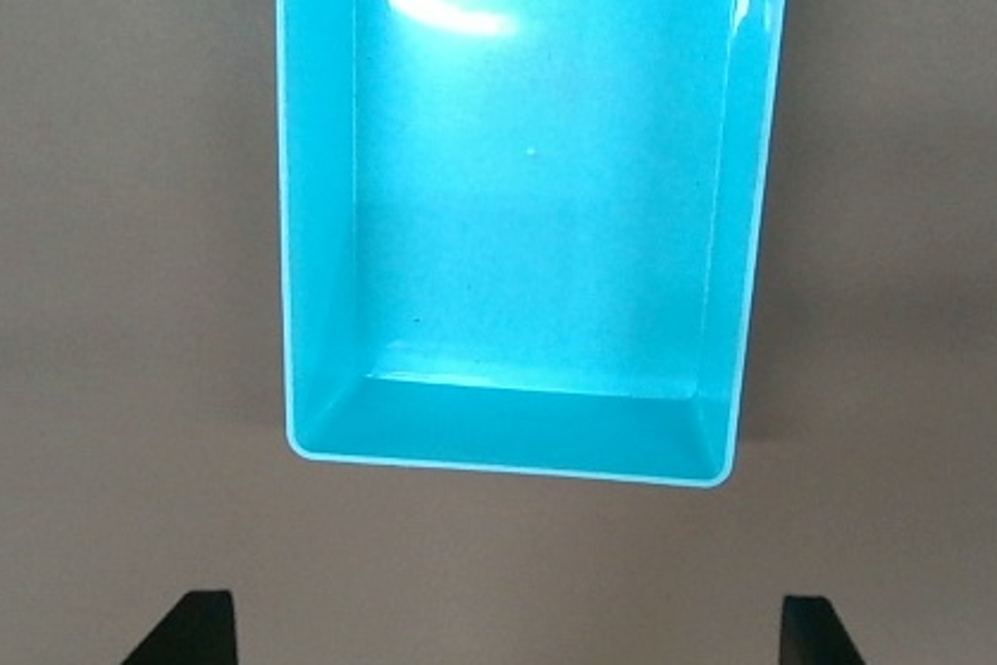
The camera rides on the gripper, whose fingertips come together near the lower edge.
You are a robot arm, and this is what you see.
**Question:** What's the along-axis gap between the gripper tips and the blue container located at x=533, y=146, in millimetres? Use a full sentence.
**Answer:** The approach depth from the fingertips to the blue container is about 402 mm.

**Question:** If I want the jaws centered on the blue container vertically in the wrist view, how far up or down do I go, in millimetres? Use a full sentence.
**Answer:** In the gripper frame, the vertical correction needed to align with the blue container is 118 mm up.

